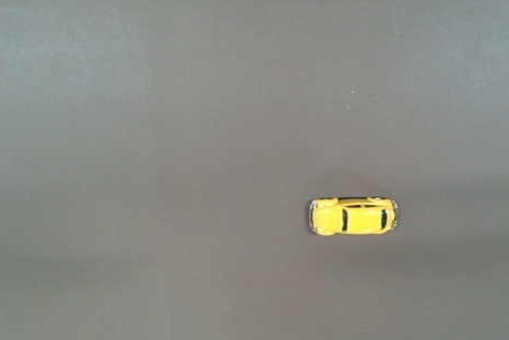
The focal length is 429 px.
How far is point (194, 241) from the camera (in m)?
0.57
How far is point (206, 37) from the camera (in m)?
0.51
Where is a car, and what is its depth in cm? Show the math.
Pixel: (352, 216)
Edge pixels: (309, 216), (396, 216)
Apparent size = 396 - 309 = 87 px
Real size ~ 11.1 cm
Depth = focal length * real size / apparent size = 429 * 11.1 / 87 = 54.7 cm
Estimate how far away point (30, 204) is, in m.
0.55
